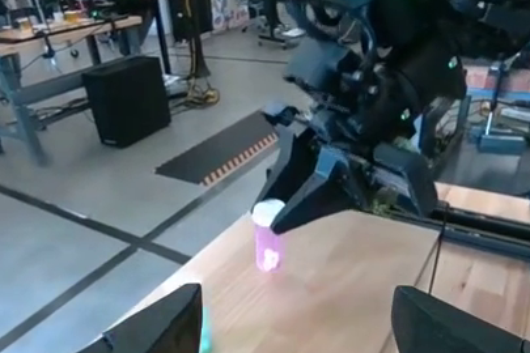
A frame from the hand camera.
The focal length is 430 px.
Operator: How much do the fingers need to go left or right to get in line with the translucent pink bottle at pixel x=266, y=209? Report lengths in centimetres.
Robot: 1.2 to the left
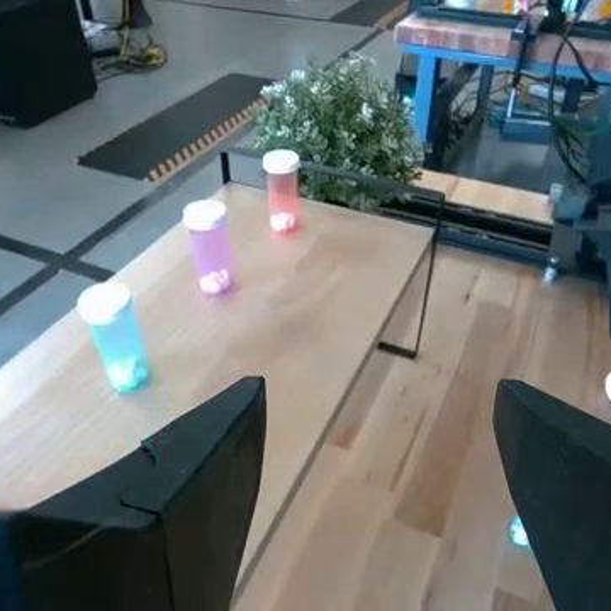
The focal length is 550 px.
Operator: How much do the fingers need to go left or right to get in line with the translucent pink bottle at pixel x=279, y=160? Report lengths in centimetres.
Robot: 5.8 to the left
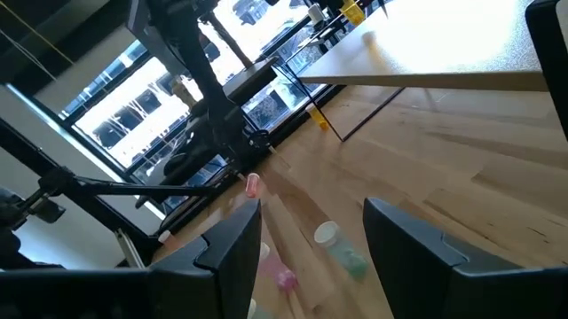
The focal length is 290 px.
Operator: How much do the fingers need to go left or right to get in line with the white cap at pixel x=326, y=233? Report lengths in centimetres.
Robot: 2.4 to the right
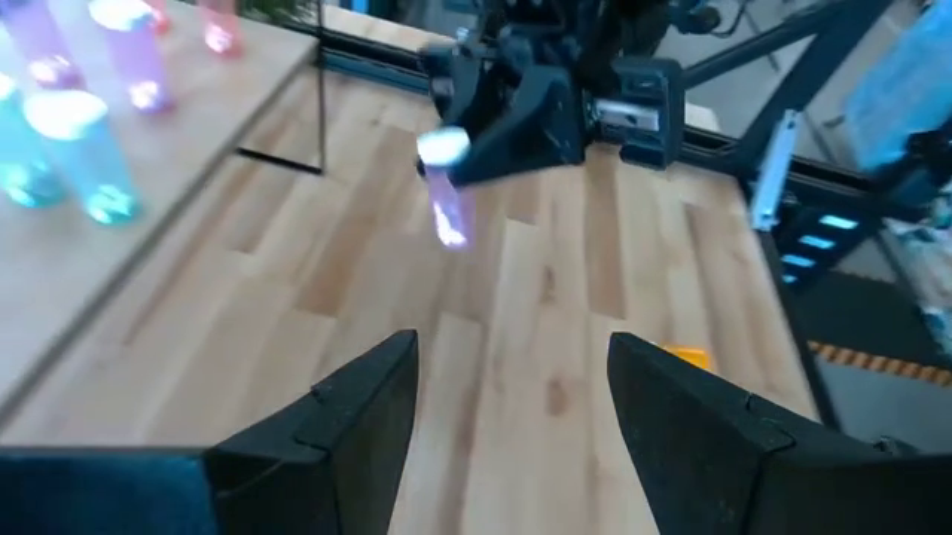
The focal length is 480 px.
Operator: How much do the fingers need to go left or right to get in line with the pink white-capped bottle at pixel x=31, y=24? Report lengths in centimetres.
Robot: 27.5 to the left
